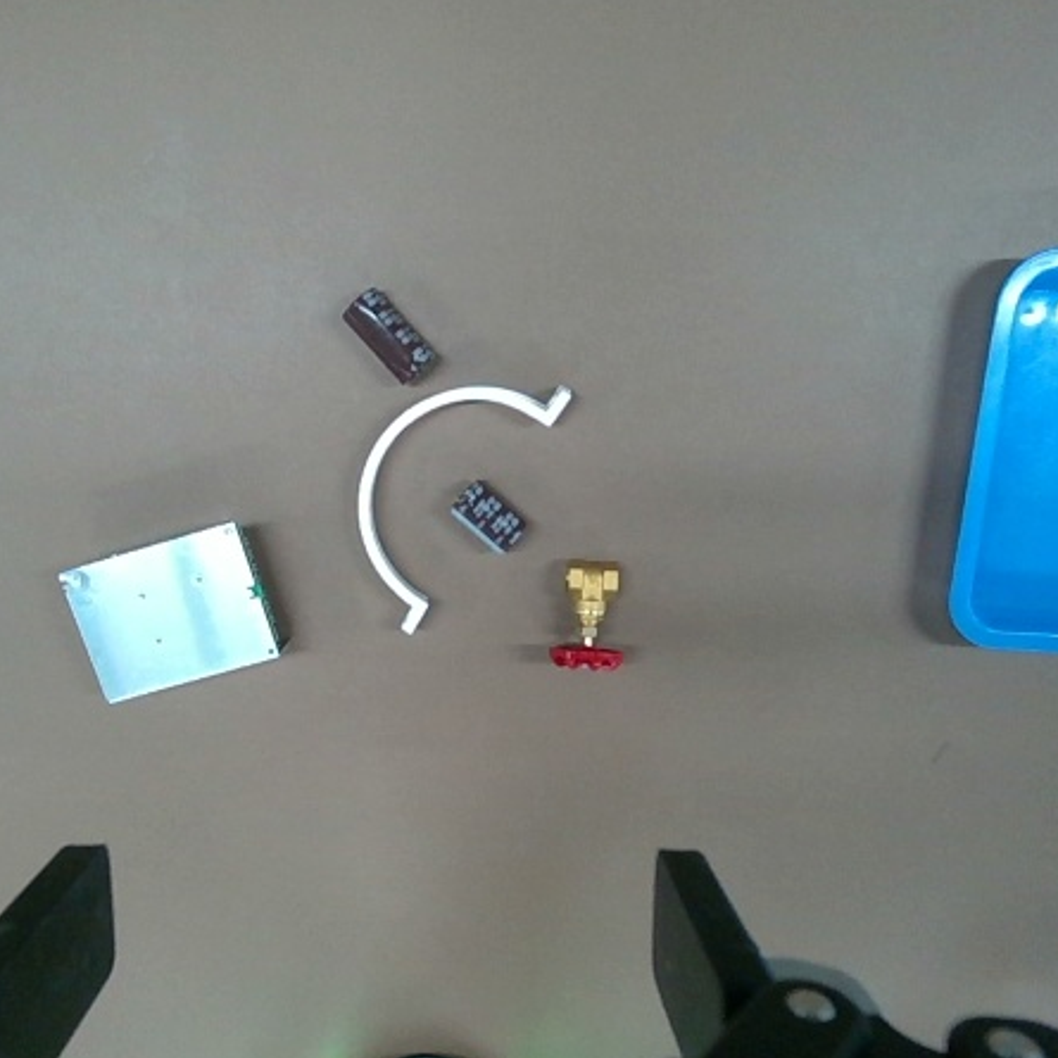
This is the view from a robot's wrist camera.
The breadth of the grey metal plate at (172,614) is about 13 cm.
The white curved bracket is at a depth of 62 cm.
